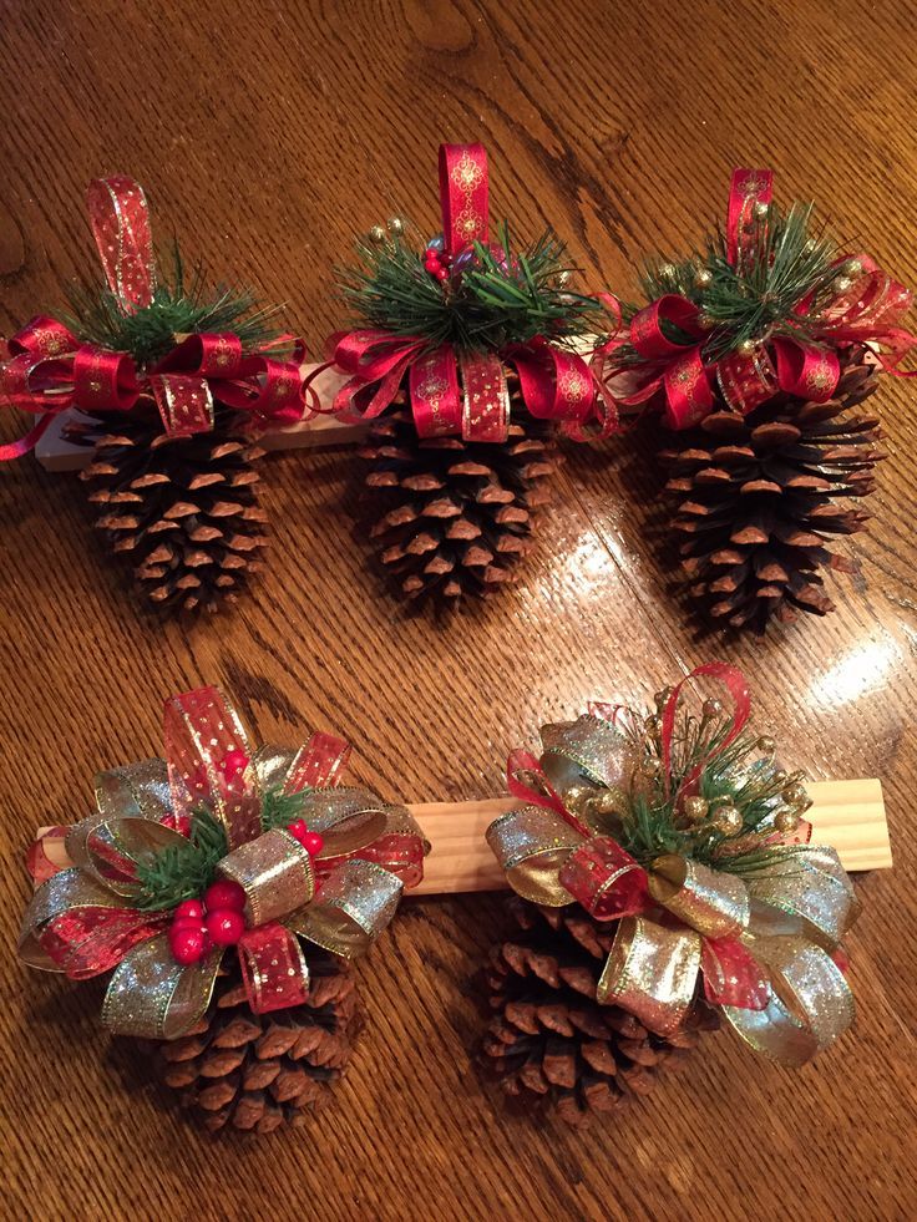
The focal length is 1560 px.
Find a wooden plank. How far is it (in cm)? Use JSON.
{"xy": [480, 867], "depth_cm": 71.3}
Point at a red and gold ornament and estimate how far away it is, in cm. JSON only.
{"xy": [244, 886], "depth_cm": 62.4}
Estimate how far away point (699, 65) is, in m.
0.814
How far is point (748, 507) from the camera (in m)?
0.722
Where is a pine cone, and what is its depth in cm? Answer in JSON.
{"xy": [773, 500], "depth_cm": 71.9}
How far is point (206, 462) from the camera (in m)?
0.724
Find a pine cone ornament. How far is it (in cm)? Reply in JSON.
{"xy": [464, 384], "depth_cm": 70.3}
